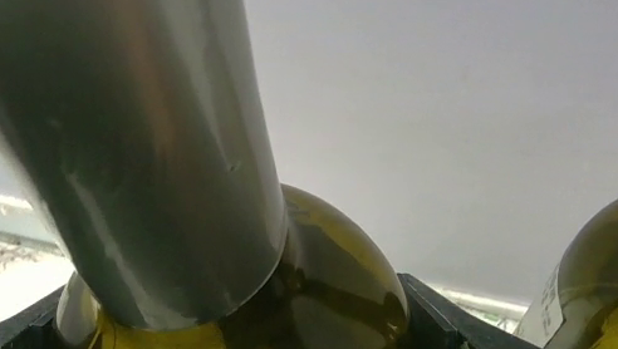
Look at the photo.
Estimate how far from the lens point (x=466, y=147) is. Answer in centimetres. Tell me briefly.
Approximately 27.4 centimeters.

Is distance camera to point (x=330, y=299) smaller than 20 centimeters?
Yes

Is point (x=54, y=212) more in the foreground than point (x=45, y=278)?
Yes

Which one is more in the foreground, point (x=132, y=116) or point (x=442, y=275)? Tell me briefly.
Point (x=132, y=116) is closest.

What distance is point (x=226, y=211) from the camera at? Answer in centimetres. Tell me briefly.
The camera is 7.4 centimeters from point (x=226, y=211).

